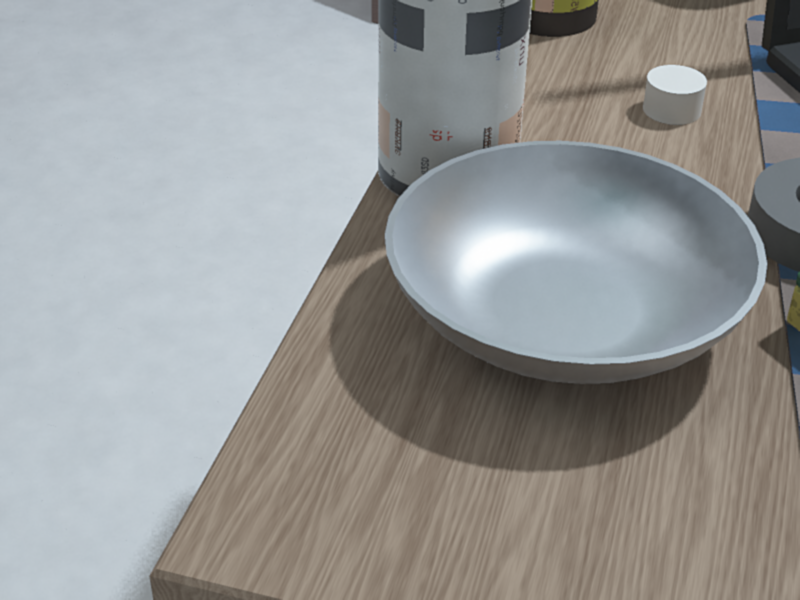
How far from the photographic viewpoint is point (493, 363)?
47.5cm

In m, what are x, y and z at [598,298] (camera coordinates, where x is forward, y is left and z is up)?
(0.536, -0.082, 0.001)

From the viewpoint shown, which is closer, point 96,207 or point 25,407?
point 25,407

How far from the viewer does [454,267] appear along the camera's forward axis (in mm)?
544

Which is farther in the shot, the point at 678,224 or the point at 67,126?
the point at 67,126

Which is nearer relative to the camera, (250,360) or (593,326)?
(593,326)

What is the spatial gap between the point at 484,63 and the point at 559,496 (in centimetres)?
19.2

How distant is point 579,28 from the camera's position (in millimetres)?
731

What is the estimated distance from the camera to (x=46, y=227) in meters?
1.696

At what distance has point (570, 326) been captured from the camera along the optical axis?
1.711 ft

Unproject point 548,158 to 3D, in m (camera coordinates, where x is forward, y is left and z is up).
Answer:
(0.570, -0.065, 0.062)

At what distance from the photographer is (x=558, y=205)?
0.571m

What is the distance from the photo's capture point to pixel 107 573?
124.6cm

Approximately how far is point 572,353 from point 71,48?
1742 millimetres

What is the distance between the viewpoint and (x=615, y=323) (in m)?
0.523

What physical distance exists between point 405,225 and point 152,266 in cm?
114.5

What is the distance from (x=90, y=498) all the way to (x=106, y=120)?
0.762m
